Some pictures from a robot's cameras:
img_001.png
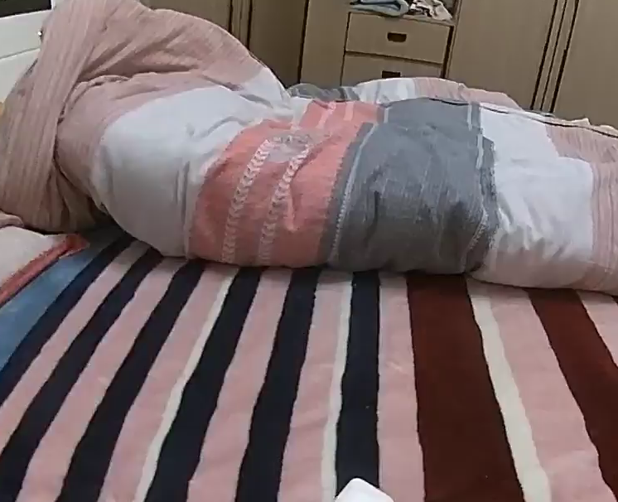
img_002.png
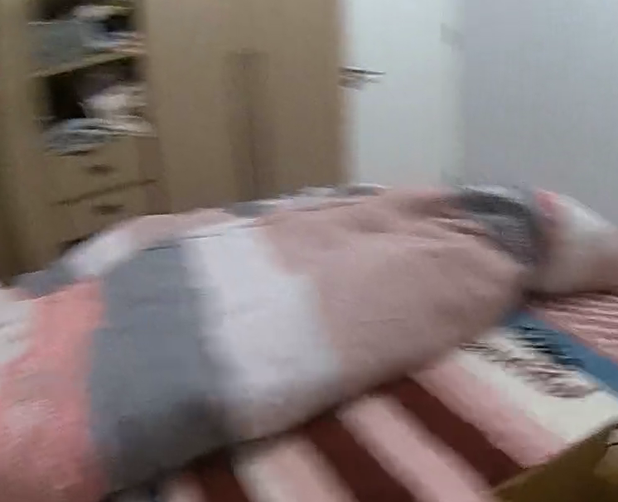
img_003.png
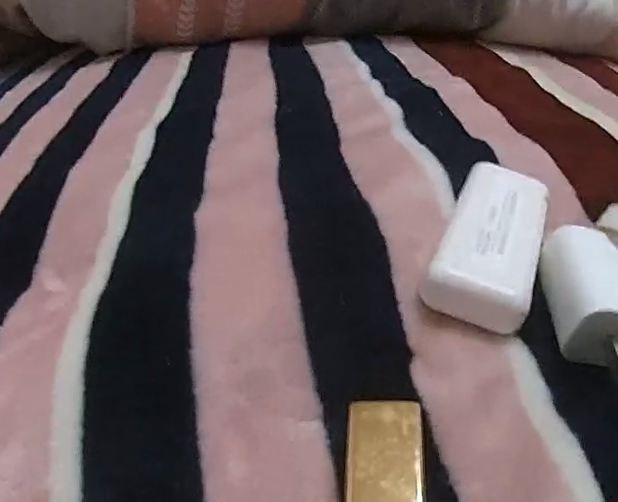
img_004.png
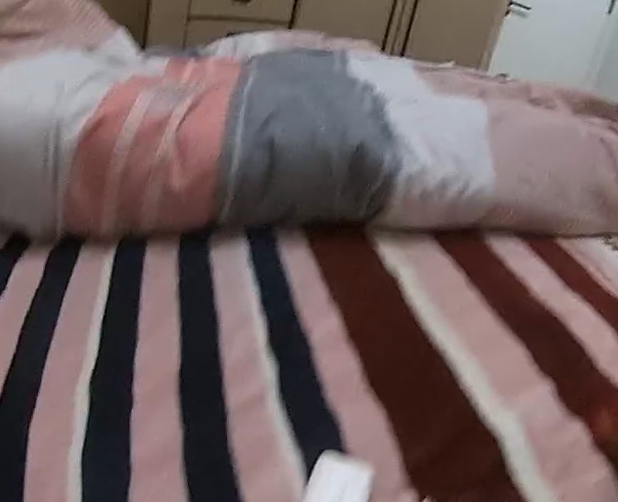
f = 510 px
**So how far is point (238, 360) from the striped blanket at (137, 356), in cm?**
7.9

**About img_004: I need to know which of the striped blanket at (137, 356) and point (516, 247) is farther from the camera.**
point (516, 247)

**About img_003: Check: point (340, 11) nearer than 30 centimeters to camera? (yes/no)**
No.

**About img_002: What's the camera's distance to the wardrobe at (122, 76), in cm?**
198.4

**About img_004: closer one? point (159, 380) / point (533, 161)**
point (159, 380)

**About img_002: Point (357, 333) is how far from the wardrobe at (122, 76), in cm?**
179.4

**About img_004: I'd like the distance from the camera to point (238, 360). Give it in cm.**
37.2

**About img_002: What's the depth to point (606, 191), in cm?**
219.9

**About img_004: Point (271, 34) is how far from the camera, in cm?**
109.2

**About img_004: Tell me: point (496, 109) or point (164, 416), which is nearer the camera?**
point (164, 416)

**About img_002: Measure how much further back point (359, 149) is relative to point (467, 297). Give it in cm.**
217.0

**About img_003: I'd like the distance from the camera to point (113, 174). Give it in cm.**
24.2

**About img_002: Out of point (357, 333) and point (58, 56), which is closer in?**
point (357, 333)

